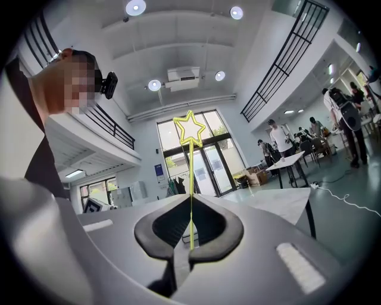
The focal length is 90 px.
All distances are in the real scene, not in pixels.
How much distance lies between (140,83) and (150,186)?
4579 mm

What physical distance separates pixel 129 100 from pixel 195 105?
3.461m

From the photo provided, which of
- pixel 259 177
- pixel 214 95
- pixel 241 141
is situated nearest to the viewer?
pixel 259 177

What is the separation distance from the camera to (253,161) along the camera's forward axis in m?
3.707

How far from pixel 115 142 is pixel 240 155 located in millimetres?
4977

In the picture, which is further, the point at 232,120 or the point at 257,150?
the point at 232,120

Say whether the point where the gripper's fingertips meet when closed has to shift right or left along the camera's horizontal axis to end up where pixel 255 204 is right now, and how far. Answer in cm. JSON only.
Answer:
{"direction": "right", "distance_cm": 58.7}

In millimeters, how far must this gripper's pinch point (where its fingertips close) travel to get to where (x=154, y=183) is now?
3645

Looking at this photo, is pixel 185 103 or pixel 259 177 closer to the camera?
pixel 259 177

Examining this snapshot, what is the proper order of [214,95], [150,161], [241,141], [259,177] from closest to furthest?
[259,177] < [150,161] < [241,141] < [214,95]

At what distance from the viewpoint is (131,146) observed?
133.95 inches

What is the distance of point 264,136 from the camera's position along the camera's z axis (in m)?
4.221

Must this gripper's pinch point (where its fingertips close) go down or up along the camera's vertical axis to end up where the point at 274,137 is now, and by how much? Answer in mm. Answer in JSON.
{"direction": "up", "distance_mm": 384}

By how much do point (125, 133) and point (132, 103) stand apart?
6.799 feet

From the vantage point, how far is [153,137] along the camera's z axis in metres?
3.874

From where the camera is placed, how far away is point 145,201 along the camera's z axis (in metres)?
2.782

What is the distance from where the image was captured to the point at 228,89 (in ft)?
15.868

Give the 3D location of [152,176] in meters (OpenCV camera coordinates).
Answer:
(-1.559, 1.048, 3.303)

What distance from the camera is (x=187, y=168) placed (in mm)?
3739

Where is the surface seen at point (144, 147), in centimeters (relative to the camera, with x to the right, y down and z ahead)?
(-207.2, -9.1, 367.6)

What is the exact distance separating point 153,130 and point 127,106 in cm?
173.6

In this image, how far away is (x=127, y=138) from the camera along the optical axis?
10.537 ft

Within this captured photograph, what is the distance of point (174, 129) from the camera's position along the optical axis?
4.354 metres

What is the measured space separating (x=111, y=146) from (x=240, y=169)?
4.944 metres

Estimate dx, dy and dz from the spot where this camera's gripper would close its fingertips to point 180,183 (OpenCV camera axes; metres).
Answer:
(-0.419, 1.173, 3.091)

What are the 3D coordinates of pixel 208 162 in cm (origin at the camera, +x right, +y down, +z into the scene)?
(72.7, 56.6, 390.4)
